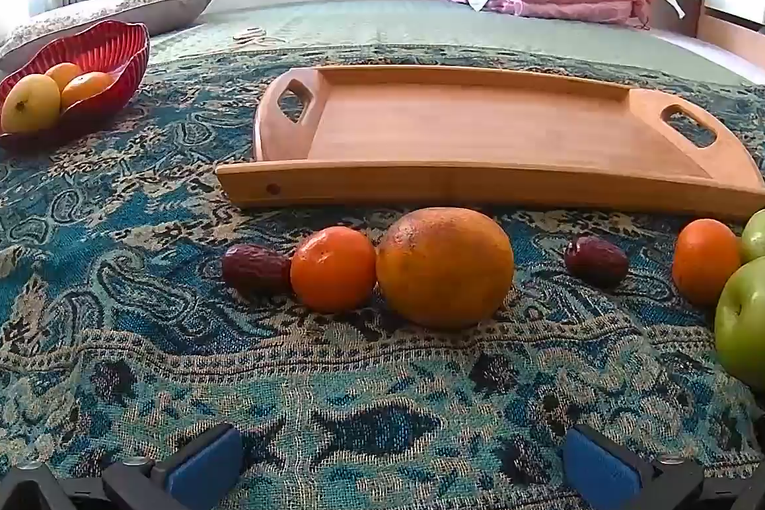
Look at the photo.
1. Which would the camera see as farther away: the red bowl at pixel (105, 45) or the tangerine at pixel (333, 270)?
The red bowl.
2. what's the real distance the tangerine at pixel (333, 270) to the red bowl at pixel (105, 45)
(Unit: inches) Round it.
22 in.
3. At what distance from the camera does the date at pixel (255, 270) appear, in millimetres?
194 mm.
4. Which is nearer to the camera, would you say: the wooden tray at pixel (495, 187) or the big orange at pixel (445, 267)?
The big orange.
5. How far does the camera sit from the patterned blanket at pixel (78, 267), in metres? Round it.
0.21 m.
